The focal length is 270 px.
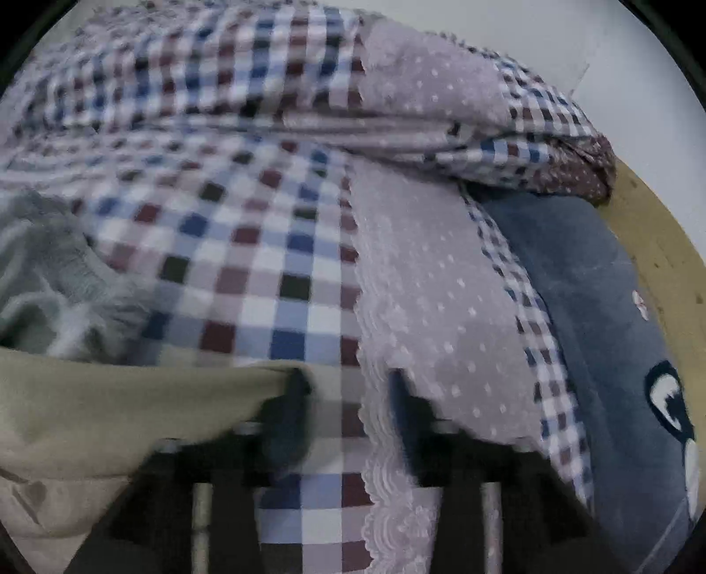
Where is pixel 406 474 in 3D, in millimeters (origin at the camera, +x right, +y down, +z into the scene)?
(40, 115, 156)

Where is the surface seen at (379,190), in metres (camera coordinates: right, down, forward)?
(0.044, -0.161, 0.358)

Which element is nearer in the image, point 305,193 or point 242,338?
point 242,338

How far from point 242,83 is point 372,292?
13.12 inches

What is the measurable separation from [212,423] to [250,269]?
0.129 m

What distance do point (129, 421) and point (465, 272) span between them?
35.6 cm

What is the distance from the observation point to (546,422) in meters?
0.235

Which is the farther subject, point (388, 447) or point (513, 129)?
point (513, 129)

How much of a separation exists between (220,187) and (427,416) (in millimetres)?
285

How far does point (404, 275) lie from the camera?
26.8 centimetres

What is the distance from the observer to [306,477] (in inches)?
5.41

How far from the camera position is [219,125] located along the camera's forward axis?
0.294m

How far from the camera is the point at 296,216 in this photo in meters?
0.262

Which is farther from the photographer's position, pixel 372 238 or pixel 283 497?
pixel 372 238

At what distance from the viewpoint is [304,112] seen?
0.306 m

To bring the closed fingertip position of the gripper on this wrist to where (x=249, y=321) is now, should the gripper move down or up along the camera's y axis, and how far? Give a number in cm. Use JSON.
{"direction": "up", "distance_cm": 2.5}

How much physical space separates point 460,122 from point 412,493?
46.2 cm

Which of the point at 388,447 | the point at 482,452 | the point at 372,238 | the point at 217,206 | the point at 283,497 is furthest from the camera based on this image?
the point at 372,238

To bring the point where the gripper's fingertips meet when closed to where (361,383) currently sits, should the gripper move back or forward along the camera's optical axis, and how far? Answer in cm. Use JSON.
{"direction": "forward", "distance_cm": 5.6}

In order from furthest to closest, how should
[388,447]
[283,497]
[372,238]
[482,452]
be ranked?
[372,238], [388,447], [283,497], [482,452]

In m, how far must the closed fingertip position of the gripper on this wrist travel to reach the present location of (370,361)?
0.071

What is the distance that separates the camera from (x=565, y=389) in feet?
0.899

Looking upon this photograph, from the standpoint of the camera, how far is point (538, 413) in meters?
0.237

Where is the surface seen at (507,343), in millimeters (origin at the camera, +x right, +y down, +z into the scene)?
(187, 45, 279)

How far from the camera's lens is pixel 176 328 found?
159mm

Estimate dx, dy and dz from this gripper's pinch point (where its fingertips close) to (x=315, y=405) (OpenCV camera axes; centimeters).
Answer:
(-2.2, 2.8, 3.6)

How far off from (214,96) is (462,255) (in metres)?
0.415
